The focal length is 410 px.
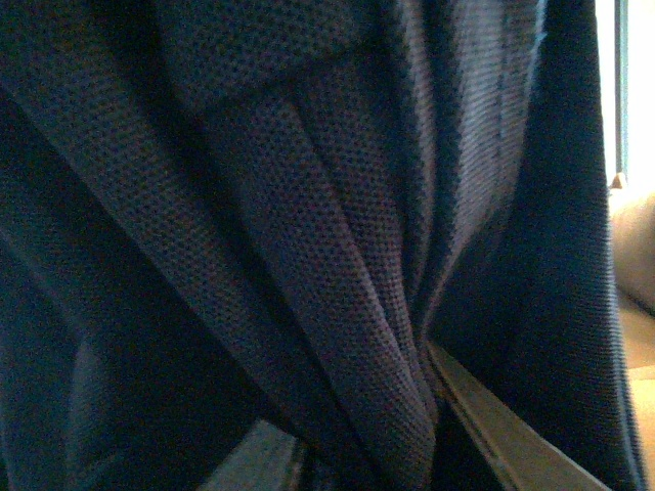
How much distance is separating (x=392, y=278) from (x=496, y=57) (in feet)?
0.126

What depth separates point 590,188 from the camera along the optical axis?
8.2 cm

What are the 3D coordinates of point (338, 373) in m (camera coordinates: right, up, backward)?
(0.002, -0.019, -0.063)

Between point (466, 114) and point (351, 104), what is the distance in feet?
0.060

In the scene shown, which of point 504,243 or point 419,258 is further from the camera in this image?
point 504,243

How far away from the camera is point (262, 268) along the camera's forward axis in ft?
0.211

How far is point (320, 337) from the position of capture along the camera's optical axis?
0.203 ft

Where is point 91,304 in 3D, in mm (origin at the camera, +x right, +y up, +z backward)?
(-43, -10, -74)

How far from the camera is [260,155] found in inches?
2.27

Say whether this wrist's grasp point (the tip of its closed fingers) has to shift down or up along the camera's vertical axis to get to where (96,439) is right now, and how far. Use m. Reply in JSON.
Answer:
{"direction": "down", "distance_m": 0.019}

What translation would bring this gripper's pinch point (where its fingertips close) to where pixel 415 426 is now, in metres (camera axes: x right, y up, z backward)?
(0.006, -0.006, 0.035)

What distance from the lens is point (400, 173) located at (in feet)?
0.199

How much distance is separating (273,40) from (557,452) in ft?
0.236

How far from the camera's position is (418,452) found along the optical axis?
2.62 inches

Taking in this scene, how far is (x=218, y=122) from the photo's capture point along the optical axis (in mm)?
58

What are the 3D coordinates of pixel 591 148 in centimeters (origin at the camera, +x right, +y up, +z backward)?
(5.2, 2.0, -8.0)

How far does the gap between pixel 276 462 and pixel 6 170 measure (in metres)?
0.063

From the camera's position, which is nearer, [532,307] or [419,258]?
[419,258]

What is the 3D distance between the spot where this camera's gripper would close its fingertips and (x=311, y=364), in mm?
36

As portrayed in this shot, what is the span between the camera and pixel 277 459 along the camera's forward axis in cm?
6.0

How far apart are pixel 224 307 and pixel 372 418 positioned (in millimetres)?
29

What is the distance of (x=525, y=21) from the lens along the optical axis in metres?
0.064

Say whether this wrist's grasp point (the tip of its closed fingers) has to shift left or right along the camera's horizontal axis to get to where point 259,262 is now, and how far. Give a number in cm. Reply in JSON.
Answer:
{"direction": "left", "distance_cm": 1.9}

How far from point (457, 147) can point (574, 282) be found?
0.046m
